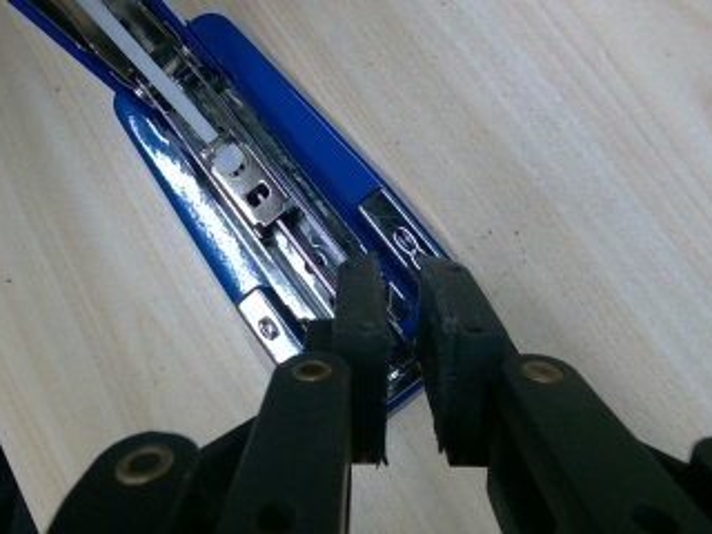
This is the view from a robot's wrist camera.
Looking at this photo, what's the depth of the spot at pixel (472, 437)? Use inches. 3.1 inches
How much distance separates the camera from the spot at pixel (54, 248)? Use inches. 6.5 inches
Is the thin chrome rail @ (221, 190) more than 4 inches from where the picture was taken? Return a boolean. True
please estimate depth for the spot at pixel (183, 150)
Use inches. 5.5 inches
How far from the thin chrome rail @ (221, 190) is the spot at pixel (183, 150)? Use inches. 0.7 inches
